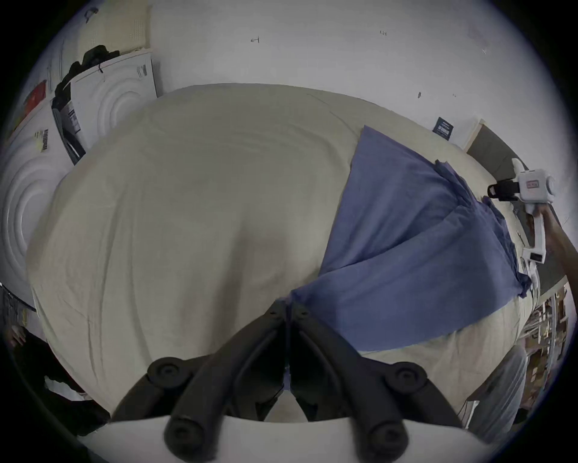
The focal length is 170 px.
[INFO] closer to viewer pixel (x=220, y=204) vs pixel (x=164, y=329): pixel (x=164, y=329)
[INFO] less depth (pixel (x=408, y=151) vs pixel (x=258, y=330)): pixel (x=258, y=330)
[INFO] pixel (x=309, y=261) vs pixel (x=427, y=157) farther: pixel (x=427, y=157)
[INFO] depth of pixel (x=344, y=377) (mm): 43
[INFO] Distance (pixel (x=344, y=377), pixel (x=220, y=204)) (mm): 172
